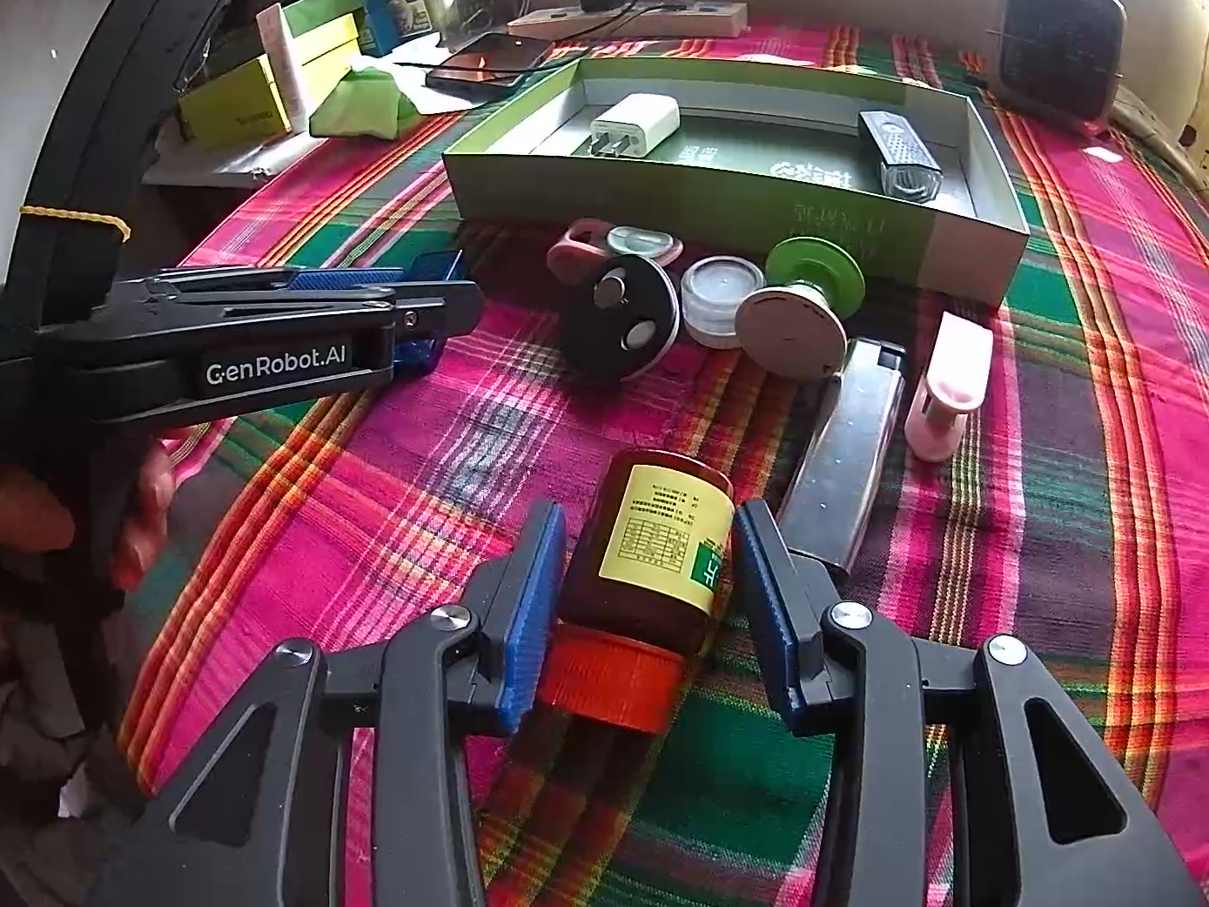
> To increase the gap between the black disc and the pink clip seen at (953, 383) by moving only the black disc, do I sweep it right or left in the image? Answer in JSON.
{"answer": "left"}
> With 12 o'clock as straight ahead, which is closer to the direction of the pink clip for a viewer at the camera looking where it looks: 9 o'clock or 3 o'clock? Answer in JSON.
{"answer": "3 o'clock"}
